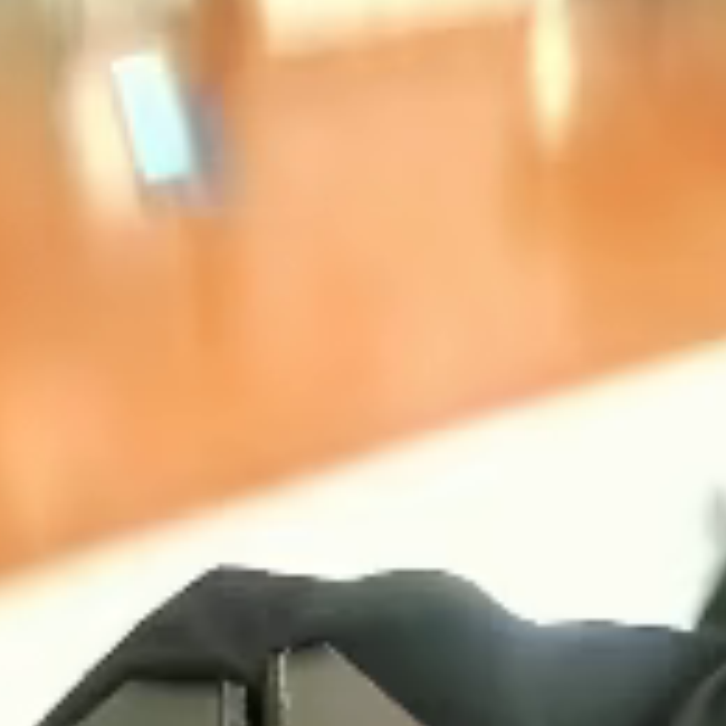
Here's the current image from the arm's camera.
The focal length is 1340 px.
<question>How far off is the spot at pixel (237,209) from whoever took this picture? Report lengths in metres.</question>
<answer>The depth is 0.878 metres.</answer>
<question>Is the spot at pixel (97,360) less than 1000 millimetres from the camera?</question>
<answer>Yes.</answer>
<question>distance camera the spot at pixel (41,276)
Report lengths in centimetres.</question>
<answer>Maybe 80.4 centimetres.</answer>
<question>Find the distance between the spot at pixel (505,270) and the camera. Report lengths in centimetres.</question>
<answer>99.5 centimetres, roughly.</answer>
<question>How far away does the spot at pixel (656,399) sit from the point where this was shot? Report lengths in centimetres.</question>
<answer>Around 99.3 centimetres.</answer>
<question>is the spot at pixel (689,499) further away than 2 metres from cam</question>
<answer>No.</answer>
